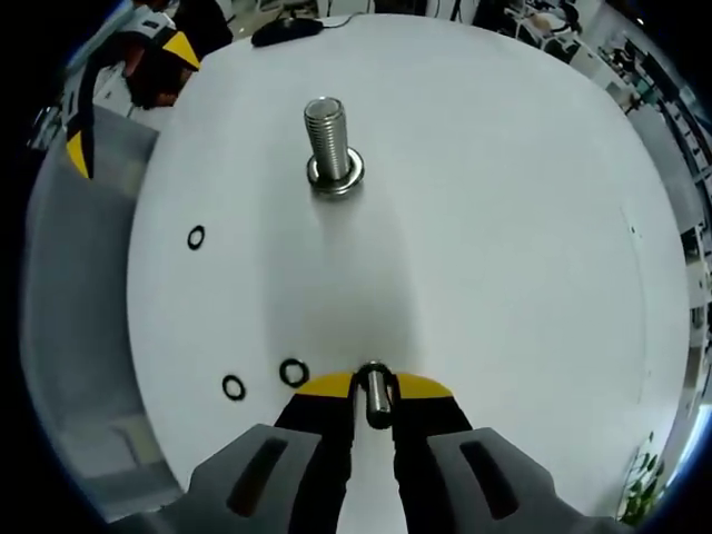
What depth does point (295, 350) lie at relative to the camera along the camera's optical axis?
0.424ft

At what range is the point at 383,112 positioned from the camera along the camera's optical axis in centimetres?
16.4

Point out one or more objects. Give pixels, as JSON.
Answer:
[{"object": "small bolt", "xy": [376, 395]}]

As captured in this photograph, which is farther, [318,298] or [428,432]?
[318,298]

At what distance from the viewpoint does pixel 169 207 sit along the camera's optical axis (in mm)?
150

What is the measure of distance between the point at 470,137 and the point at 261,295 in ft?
0.655

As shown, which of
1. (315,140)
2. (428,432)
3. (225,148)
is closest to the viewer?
(428,432)

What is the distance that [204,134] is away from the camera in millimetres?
166

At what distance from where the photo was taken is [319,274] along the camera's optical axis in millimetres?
138

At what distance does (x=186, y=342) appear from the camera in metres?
0.129

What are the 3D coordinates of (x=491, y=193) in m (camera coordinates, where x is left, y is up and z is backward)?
(-0.094, 0.059, -0.150)

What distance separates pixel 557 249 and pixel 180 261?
0.295 meters

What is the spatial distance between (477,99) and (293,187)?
20.5cm

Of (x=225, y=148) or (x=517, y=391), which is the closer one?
(x=517, y=391)

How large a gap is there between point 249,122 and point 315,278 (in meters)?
0.161

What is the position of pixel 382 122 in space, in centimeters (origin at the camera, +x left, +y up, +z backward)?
(-1.4, 12.0, -16.2)

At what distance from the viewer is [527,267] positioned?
13.9 centimetres

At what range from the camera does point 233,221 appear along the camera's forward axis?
0.145 meters
